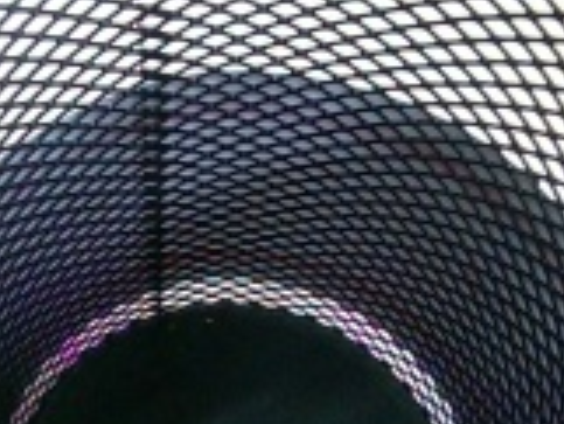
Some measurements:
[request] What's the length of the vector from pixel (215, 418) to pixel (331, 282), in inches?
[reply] 1.4 inches
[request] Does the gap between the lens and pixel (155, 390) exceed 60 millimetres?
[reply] Yes
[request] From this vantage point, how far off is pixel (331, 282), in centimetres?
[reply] 15.6 centimetres
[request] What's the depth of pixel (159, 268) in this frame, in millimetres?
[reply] 153 millimetres
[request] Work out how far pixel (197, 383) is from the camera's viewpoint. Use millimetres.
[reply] 148 millimetres
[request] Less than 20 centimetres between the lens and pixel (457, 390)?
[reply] Yes
